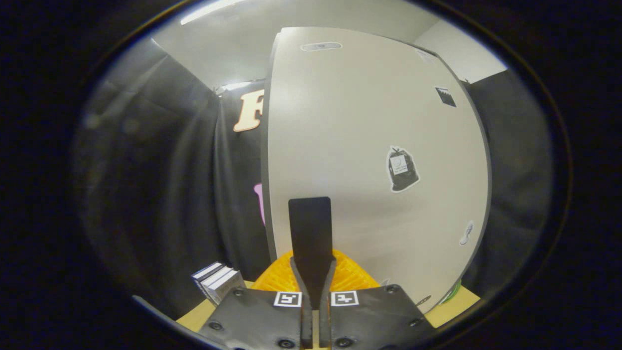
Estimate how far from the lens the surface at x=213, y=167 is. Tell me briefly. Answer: Looking through the camera, the surface at x=213, y=167 is about 764 millimeters away.
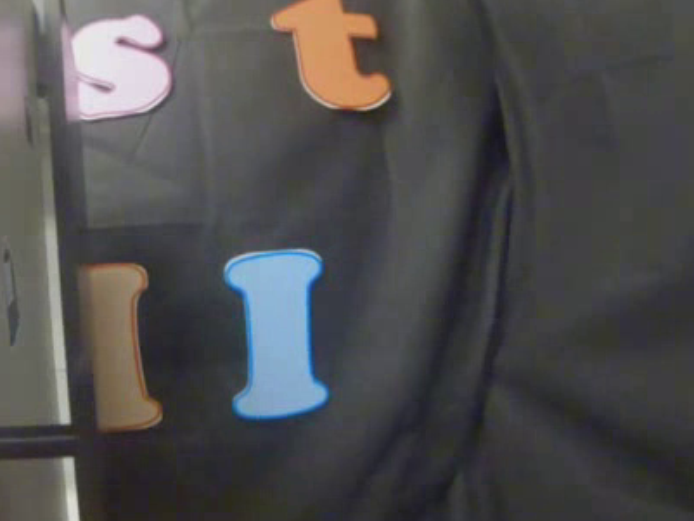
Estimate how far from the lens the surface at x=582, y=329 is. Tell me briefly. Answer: Looking through the camera, the surface at x=582, y=329 is about 854 millimeters away.
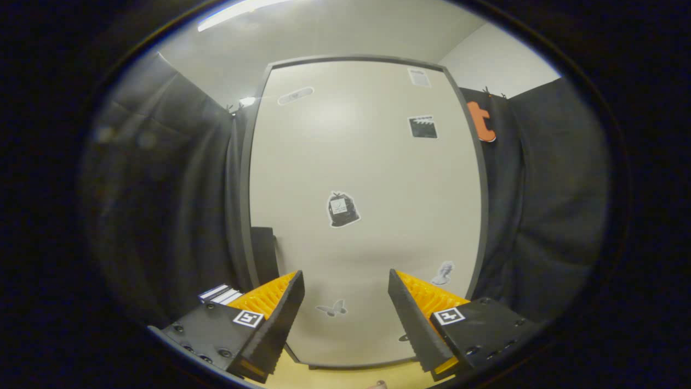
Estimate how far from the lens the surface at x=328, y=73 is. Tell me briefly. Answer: Looking through the camera, the surface at x=328, y=73 is about 278 millimeters away.
